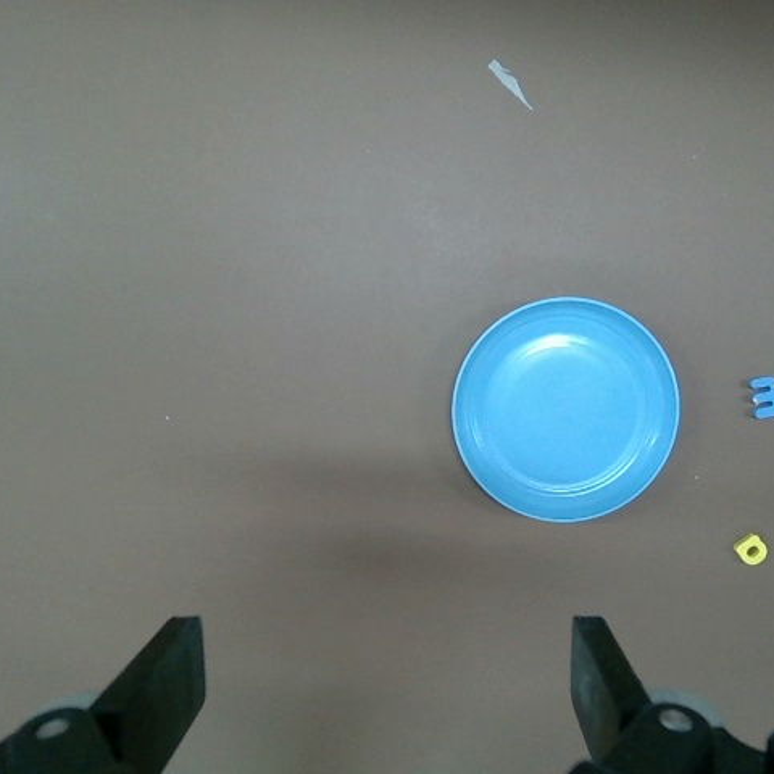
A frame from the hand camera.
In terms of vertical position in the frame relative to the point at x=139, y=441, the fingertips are further down.
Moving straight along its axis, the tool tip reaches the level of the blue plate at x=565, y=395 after 40cm.
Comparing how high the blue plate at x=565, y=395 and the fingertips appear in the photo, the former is higher.
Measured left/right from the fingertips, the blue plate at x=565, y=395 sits 13cm to the right.
